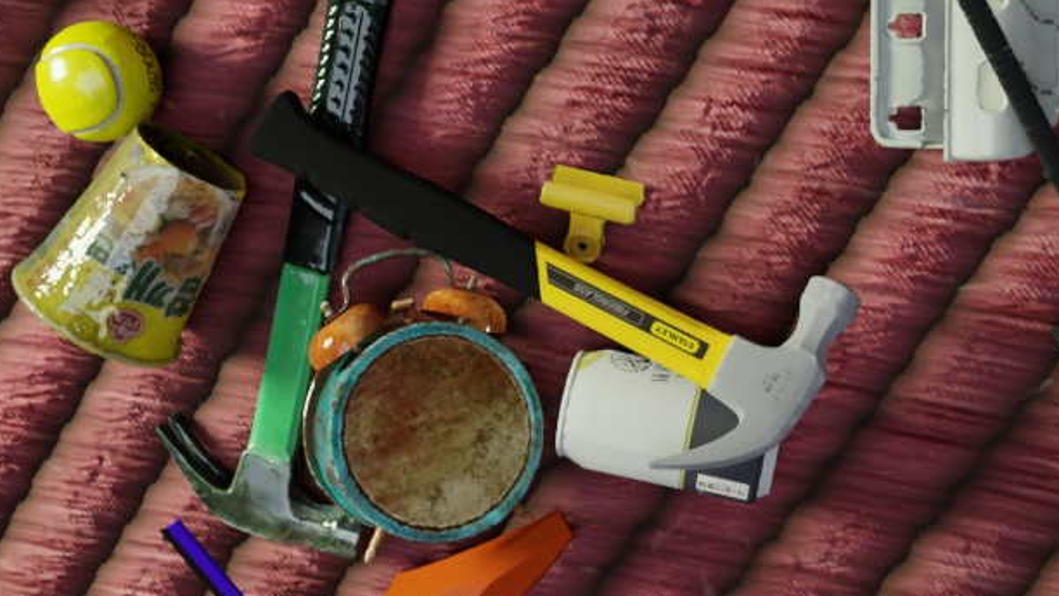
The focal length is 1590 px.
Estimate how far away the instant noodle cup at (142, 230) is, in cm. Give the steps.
Endpoints: (180, 133), (76, 345)
Real span ≈ 12.9 cm
Span in the image = √((180 - 76)² + (345 - 133)²) = 236 px
Distance = focal length × real span / span in the image = 1590 × 12.9 / 236 = 86.9 cm
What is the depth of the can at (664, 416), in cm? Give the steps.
Endpoints: (560, 399), (776, 454)
Real span ≈ 11.9 cm
Span in the image = √((776 - 560)² + (454 - 399)²) = 223 px
Distance = focal length × real span / span in the image = 1590 × 11.9 / 223 = 84.8 cm
